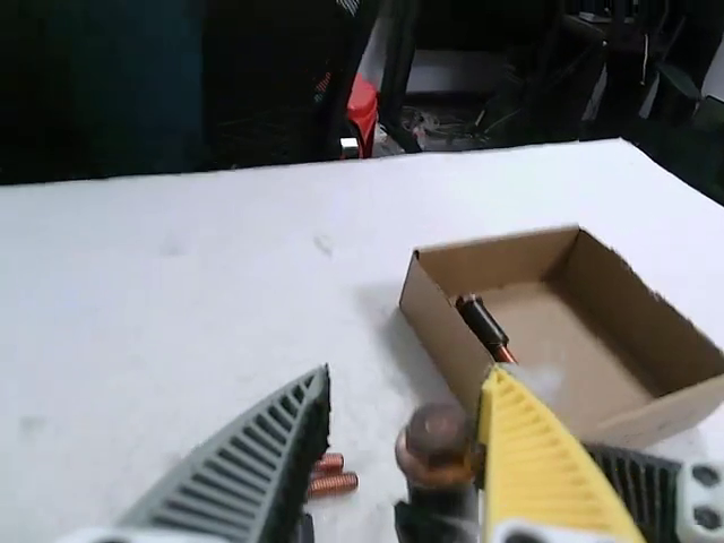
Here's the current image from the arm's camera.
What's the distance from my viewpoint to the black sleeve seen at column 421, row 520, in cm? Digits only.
12.3
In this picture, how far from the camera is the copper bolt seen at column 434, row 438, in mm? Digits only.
121
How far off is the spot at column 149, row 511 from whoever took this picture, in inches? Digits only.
3.0
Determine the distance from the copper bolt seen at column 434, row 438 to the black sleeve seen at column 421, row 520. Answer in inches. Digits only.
0.8
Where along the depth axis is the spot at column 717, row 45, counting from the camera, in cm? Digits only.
188.5
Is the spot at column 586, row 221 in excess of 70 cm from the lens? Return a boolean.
False
